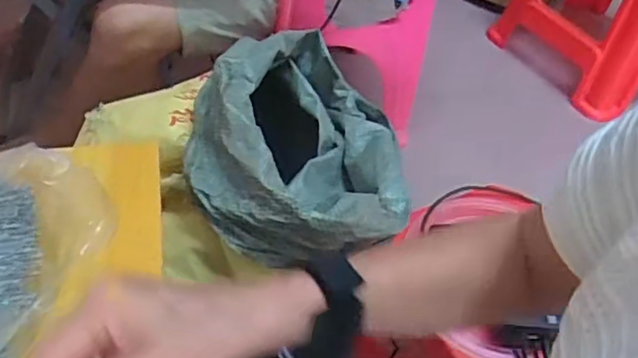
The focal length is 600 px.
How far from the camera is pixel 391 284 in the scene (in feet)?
1.176

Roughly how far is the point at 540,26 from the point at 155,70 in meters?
0.965

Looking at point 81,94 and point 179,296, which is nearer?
point 179,296

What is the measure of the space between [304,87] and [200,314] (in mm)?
558

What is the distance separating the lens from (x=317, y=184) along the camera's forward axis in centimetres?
79.7

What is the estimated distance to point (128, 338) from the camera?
0.915 feet

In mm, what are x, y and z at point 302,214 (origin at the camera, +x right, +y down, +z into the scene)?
(-16, 33, 573)

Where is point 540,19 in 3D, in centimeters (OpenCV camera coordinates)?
(51.9, -37.6, 141.9)

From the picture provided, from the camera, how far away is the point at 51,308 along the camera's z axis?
0.417m

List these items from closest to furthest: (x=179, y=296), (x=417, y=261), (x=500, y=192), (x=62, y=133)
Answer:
(x=179, y=296) → (x=417, y=261) → (x=500, y=192) → (x=62, y=133)

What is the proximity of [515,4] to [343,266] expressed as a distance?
4.542 feet

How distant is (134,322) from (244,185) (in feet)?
1.093

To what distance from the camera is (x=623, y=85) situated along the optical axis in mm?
1329

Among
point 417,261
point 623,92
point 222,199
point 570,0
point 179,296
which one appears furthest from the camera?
point 570,0

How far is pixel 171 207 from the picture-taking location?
2.324 ft

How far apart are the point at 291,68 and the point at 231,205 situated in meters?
0.289

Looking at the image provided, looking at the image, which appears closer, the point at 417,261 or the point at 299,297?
the point at 299,297

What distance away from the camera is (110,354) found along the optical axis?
0.909 ft

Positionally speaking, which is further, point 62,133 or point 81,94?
point 62,133

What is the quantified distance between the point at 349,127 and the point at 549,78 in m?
0.882

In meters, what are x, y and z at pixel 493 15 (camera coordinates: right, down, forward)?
(0.439, -0.415, 1.520)

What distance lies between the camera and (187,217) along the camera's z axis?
2.222 feet

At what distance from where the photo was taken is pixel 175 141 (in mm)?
690
